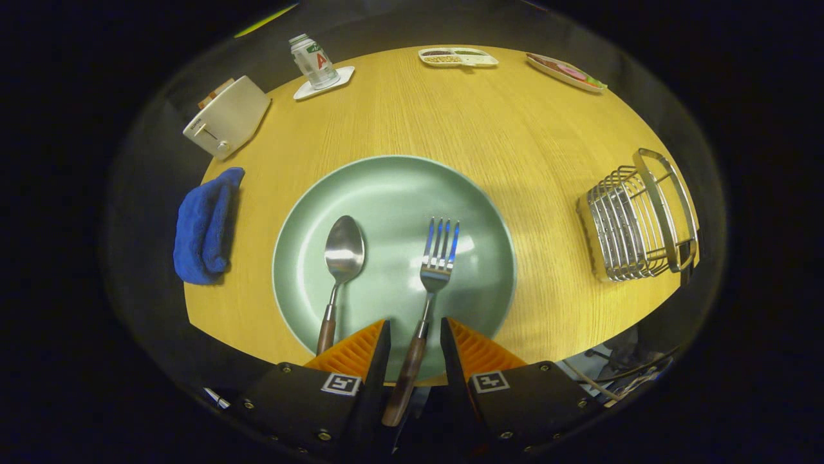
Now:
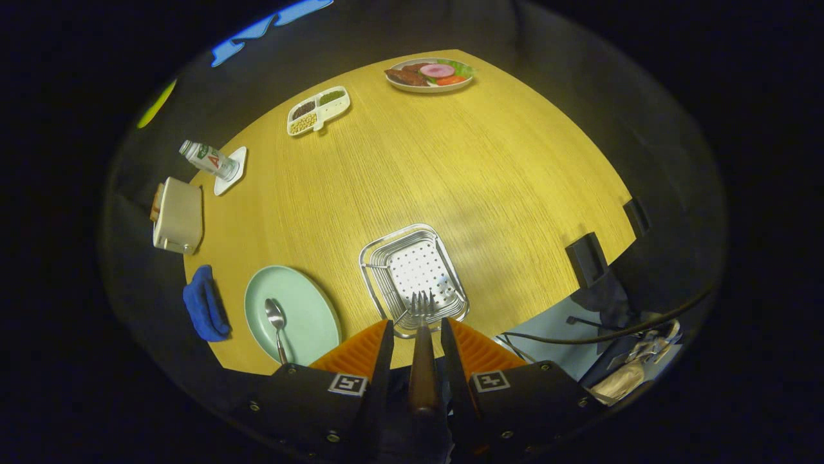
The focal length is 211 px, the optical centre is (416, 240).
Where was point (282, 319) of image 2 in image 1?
[358, 264]
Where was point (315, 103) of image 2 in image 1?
[451, 52]
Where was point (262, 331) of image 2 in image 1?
[296, 283]
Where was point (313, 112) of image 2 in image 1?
[453, 55]
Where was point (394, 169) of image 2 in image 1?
[563, 122]
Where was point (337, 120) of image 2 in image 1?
[482, 69]
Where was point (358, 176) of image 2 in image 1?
[526, 113]
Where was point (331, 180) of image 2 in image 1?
[492, 105]
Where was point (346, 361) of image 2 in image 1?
on the gripper
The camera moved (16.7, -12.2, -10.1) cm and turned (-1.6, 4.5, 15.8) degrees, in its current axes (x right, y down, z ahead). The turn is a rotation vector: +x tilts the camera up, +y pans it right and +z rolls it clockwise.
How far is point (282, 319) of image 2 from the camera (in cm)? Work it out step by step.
Same point in image 1: (358, 264)
Lens distortion: too large to triangulate
Estimated depth ≈ 27.5 cm
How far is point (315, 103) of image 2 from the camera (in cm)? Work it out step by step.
Same point in image 1: (451, 52)
Lens distortion: too large to triangulate
Estimated depth ≈ 36.3 cm
